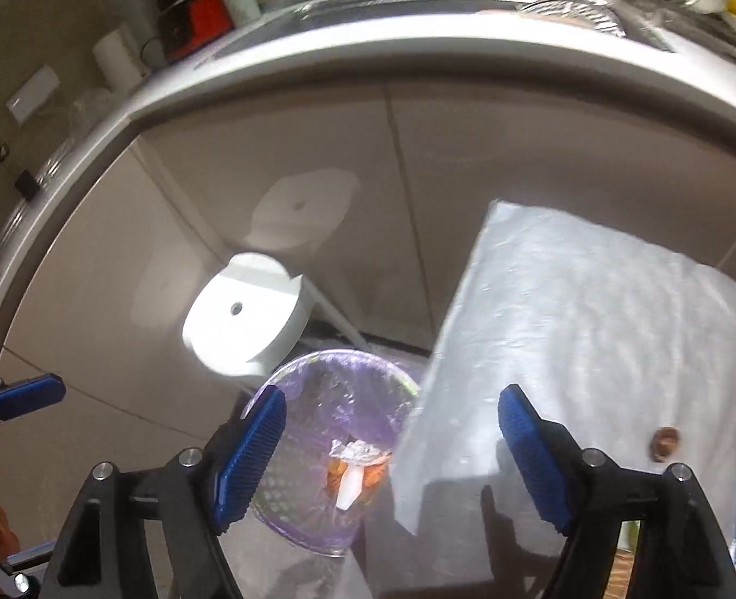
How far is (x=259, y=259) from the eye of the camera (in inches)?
29.53

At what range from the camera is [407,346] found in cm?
93.8

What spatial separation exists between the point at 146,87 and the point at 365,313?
85.0 centimetres

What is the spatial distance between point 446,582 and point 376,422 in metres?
0.275

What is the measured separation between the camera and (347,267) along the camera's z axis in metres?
0.669

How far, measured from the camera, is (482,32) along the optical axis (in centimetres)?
21.0

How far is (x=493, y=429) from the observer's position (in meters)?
0.202

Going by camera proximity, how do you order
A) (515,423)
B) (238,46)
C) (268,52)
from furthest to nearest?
1. (238,46)
2. (268,52)
3. (515,423)

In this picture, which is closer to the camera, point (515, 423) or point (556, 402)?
point (515, 423)

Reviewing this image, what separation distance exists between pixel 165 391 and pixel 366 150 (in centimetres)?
72.0

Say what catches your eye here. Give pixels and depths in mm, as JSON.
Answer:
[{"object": "white round stool", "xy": [245, 315], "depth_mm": 674}, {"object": "bin", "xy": [305, 396], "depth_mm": 456}, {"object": "foil-covered table", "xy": [582, 298], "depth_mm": 230}, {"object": "crumpled white tissue", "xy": [358, 451], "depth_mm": 531}, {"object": "brown scrap", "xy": [665, 440], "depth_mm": 146}]

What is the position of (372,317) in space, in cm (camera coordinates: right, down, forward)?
(1.2, 4.4, 84.6)

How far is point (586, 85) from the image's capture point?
7.96 inches

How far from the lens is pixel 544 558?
0.144 metres

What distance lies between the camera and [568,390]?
19.9 centimetres

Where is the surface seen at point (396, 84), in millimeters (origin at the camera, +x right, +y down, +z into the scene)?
(26, -219, 290)

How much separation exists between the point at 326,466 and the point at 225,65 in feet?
2.114

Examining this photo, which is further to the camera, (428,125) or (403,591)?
(428,125)
